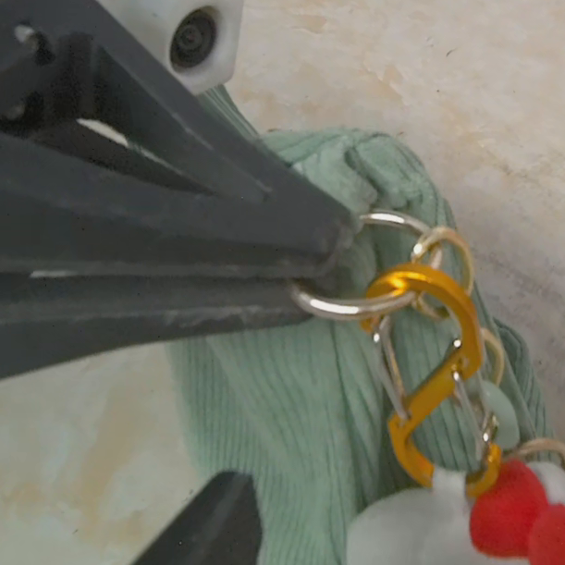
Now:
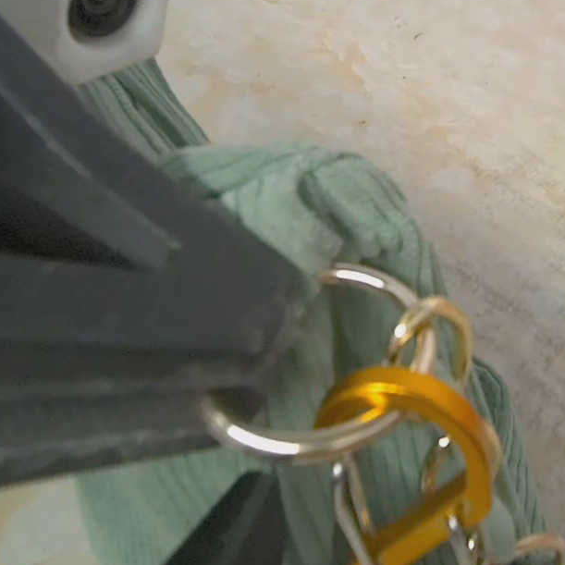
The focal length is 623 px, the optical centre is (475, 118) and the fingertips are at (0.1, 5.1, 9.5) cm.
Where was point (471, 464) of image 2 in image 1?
[465, 329]
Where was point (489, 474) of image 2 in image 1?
[478, 338]
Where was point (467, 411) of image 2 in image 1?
[465, 298]
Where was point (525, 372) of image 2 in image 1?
[554, 345]
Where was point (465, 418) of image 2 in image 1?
[463, 301]
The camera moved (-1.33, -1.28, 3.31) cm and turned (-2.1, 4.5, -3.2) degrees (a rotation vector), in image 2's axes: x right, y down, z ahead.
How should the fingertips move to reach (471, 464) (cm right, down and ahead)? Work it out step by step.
Same point in image 1: (465, 329)
Lens distortion: small
Without the rotation = (465, 329) rotated by (2.1, -4.5, 3.2) degrees = (405, 303)
Shift in y = 303 - 464 = -161 px
Pixels from centre = 303 - 118 = 185 px
Depth = (focal length * move down - pixels from centre * move ahead) / shift = (623 * (-1.28) - 185 * 3.31) / (-161) = (-797.44 - 612.35) / (-161) = -1409.79 / (-161) = 8.8 cm
Right of the camera ≈ -0.1 cm
Down from the camera ≈ 4.5 cm
Offset = (right, down, depth) - fingertips = (-0.1, 4.5, 8.8) - (0.1, 5.1, 9.5) = (-0.2, -0.6, -0.7) cm
Is that point where the fingertips would close? yes
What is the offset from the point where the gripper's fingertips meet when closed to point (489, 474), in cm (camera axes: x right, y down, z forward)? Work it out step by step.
Same point in image 1: (478, 338)
Lens distortion: small
Without the rotation = (478, 338) rotated by (2.1, -4.5, 3.2) degrees = (418, 312)
Shift in y = 312 - 474 = -162 px
Pixels from centre = 312 - 118 = 194 px
Depth = (focal length * move down - pixels from centre * move ahead) / shift = (623 * (-1.28) - 194 * 3.31) / (-162) = (-797.44 - 642.14) / (-162) = -1439.58 / (-162) = 8.9 cm
Right of the camera ≈ 0.2 cm
Down from the camera ≈ 4.7 cm
Offset = (right, down, depth) - fingertips = (0.2, 4.7, 8.9) - (0.1, 5.1, 9.5) = (0.1, -0.4, -0.6) cm
Is that point where the fingertips would close? yes
